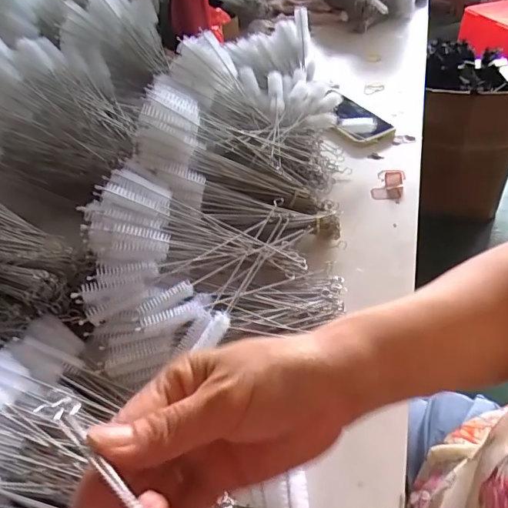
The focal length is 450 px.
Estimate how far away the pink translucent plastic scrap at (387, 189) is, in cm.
59.5
